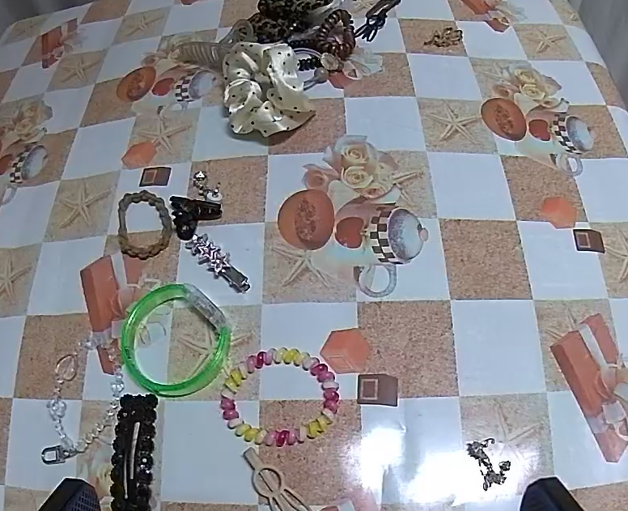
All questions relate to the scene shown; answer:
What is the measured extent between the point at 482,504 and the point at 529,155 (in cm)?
28.4

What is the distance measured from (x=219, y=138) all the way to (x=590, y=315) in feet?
1.081

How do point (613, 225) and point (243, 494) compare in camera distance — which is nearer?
point (243, 494)

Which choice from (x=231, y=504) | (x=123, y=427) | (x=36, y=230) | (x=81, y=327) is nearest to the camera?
(x=231, y=504)

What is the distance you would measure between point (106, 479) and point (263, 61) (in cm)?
34.0

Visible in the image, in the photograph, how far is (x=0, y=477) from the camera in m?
0.286

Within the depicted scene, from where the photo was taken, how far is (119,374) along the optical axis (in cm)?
31.9

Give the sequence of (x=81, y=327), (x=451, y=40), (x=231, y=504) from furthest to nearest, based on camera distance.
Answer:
(x=451, y=40), (x=81, y=327), (x=231, y=504)

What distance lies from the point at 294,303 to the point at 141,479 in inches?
6.15

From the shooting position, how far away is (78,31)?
53.7 centimetres

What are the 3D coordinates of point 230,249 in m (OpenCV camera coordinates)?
(-0.061, -0.005, 0.363)

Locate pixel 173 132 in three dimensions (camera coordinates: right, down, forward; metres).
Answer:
(-0.124, -0.114, 0.428)

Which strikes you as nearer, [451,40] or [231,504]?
[231,504]

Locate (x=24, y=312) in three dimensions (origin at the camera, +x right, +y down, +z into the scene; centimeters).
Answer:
(-23.1, 3.7, 34.9)

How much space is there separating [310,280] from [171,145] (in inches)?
7.21

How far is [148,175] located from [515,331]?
314 millimetres

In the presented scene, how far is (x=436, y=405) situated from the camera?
0.985ft

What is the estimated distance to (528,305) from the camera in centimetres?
32.9

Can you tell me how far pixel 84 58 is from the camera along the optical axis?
1.654 ft

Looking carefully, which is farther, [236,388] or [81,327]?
[81,327]

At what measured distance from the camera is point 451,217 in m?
0.367

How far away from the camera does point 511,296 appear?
0.333m

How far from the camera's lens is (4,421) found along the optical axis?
0.307m
